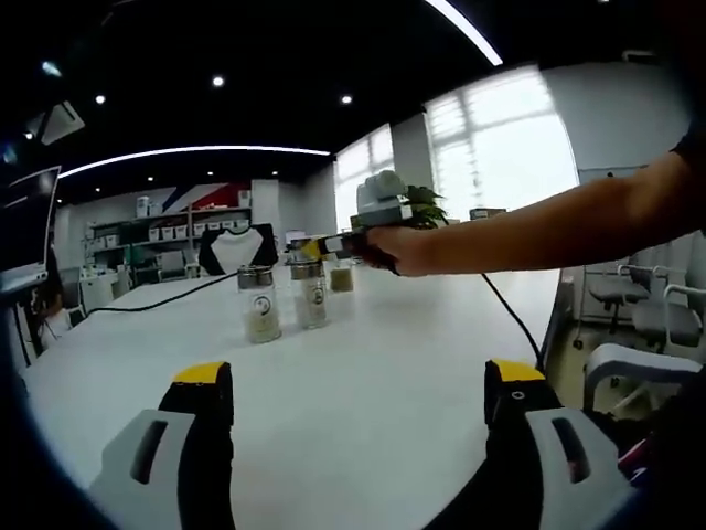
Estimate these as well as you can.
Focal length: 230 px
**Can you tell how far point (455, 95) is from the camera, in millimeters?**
Point (455, 95) sits about 2130 mm away.

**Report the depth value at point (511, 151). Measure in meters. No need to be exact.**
The camera is 1.80 m from point (511, 151).

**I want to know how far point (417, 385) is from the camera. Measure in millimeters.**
I'd say 154 mm.

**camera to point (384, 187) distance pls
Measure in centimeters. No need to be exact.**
29 cm from the camera.

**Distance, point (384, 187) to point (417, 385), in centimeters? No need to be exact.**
My estimate is 24 cm.

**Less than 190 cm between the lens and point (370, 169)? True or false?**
false

